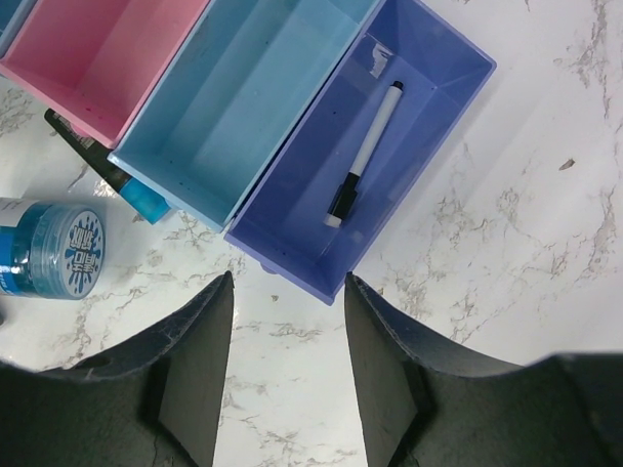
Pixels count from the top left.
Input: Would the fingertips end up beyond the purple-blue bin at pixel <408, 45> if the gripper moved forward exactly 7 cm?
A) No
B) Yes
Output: A
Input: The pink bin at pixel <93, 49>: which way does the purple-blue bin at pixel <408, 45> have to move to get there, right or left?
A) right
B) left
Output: B
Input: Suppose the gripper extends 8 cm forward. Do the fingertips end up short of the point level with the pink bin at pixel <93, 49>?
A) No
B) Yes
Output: B
